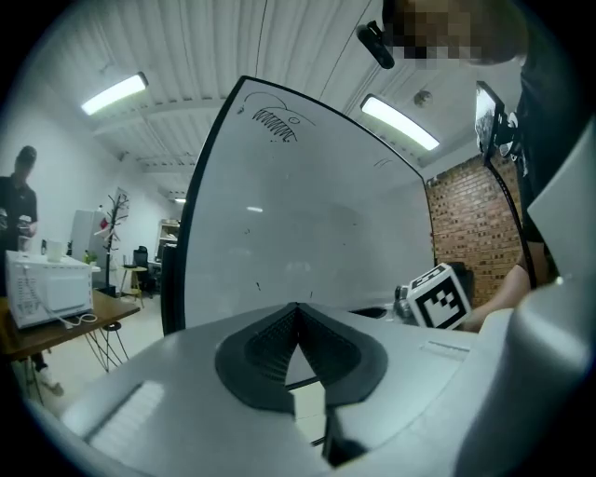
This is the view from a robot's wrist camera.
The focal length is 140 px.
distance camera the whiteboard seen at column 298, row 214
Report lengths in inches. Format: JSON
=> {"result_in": 12.2}
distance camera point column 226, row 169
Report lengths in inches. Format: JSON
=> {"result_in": 10.1}
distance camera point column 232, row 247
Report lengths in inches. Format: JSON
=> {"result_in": 9.6}
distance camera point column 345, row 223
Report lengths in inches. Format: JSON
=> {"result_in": 14.5}
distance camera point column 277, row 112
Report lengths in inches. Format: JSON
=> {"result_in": 13.0}
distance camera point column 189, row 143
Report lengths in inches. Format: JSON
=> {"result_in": 69.6}
